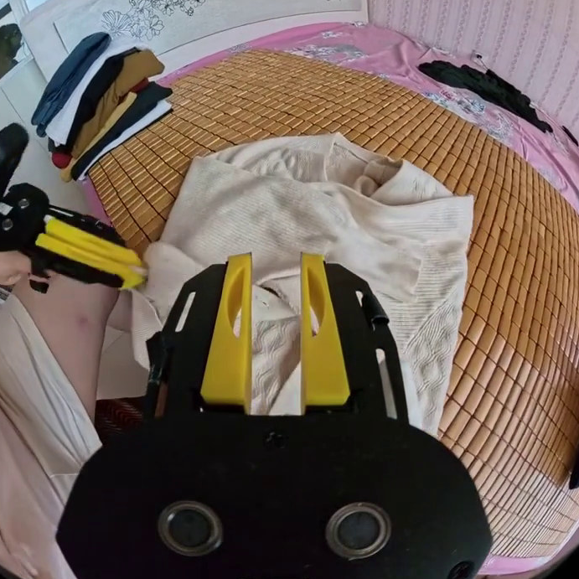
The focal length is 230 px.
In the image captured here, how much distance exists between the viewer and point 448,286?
0.27 meters

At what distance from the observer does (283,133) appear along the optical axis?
394 mm

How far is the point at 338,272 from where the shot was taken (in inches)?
4.03

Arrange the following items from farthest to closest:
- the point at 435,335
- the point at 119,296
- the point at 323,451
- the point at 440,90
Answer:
1. the point at 440,90
2. the point at 119,296
3. the point at 435,335
4. the point at 323,451

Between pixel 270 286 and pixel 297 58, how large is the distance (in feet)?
2.80

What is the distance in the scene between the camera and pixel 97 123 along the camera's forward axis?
329 millimetres

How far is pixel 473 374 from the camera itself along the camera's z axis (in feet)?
0.80

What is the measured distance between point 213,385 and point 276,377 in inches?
7.62

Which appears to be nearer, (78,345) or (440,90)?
(78,345)

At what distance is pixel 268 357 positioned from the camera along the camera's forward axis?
0.25 metres

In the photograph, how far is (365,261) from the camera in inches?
11.20

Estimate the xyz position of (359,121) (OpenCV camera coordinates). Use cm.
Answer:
(15.6, -34.8, 40.4)

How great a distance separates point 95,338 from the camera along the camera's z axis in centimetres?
30.4

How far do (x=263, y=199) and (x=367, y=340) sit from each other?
29.0 centimetres

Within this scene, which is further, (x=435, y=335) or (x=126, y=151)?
(x=126, y=151)

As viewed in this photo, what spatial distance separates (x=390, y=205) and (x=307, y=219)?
0.12 metres

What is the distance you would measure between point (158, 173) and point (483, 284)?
1.936ft

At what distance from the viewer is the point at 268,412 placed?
0.773 feet

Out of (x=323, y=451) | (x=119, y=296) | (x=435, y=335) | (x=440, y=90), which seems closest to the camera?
(x=323, y=451)

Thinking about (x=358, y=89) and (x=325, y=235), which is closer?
(x=325, y=235)

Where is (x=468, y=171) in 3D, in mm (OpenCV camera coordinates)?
(373, -223, 358)

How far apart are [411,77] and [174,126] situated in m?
0.77

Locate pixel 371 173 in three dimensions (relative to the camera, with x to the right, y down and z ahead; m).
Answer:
(0.125, -0.169, 0.310)
